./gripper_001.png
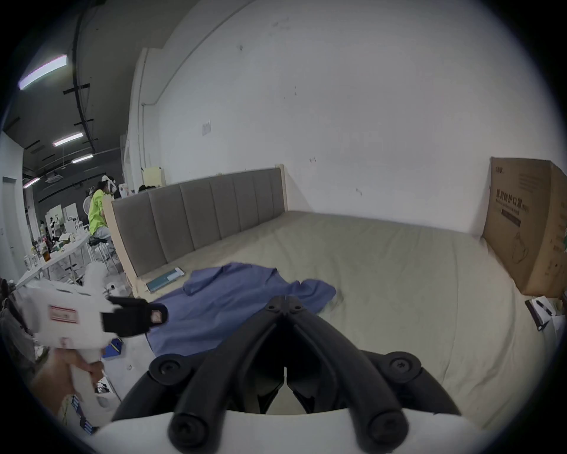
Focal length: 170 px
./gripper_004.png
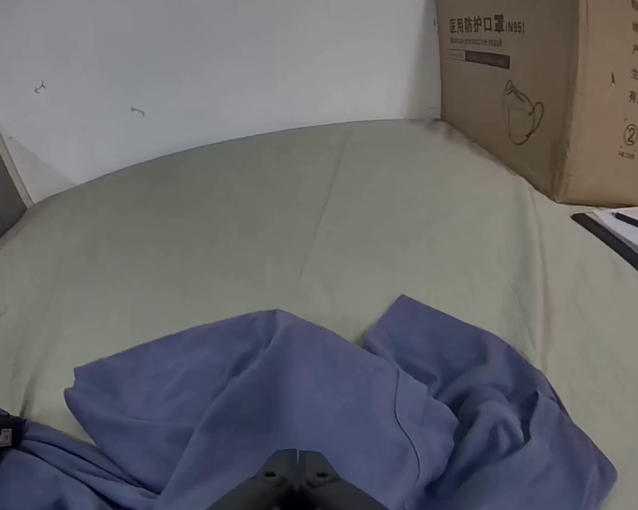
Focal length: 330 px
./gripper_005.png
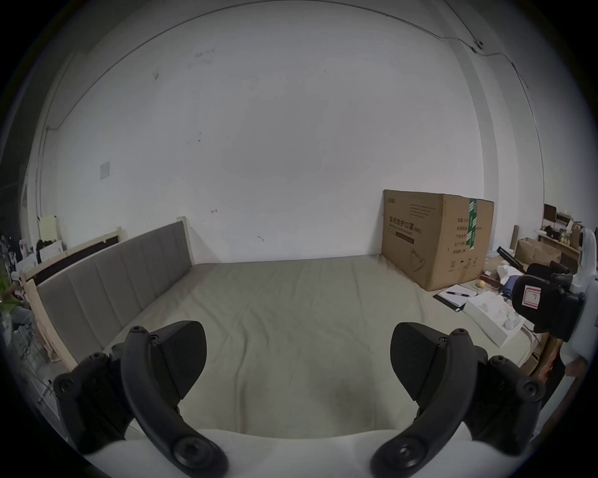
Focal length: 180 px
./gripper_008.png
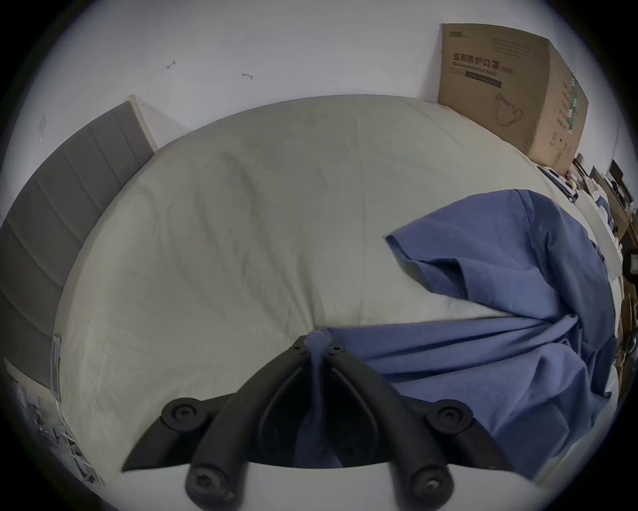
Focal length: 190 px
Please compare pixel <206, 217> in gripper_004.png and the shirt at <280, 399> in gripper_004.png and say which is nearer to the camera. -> the shirt at <280, 399> in gripper_004.png
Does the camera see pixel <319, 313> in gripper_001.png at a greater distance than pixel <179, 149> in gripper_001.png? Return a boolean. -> false
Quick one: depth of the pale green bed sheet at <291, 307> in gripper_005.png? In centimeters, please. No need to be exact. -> 73 cm
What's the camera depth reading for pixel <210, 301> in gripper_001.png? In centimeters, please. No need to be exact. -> 43 cm
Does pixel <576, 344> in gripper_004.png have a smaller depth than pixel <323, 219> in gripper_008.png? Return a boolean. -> false
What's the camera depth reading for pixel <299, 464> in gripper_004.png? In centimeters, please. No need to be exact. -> 9 cm
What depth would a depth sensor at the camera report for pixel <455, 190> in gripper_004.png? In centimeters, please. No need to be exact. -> 50 cm
